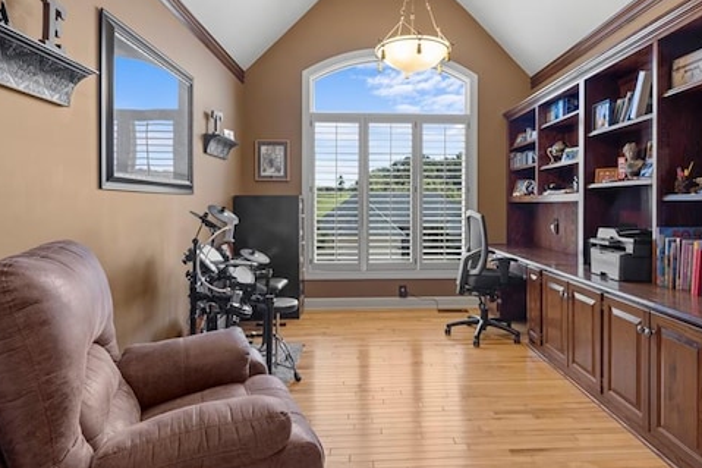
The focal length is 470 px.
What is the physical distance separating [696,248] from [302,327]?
3418 millimetres

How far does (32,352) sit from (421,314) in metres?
4.40

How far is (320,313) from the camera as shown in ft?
17.7

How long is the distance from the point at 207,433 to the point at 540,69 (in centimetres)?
512

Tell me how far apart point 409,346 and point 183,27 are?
124 inches

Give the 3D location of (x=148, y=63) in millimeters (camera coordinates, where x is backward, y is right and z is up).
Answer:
(-2981, -1256, 1066)

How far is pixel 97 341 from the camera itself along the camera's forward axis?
6.04 feet

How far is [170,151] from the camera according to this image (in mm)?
3337

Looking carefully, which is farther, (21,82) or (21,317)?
(21,82)

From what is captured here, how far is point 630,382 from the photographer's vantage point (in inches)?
99.1

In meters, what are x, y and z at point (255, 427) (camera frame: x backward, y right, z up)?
(-1.38, -0.26, -0.54)

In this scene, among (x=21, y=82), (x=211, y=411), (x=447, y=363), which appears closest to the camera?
(x=211, y=411)

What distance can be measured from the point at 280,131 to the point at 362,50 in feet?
4.37

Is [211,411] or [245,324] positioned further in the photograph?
[245,324]

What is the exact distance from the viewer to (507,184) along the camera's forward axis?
5.47 m

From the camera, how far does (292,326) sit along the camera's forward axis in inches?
191

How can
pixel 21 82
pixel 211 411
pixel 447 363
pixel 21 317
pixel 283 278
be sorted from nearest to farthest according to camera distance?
pixel 21 317 → pixel 211 411 → pixel 21 82 → pixel 447 363 → pixel 283 278

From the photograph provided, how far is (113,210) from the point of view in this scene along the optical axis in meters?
2.60

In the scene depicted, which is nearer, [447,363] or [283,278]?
[447,363]

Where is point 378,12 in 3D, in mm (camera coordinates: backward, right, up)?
(-5360, 329, 2579)

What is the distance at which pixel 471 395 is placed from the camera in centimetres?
310

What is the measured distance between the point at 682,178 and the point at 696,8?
93 centimetres

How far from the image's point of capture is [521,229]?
17.8 ft
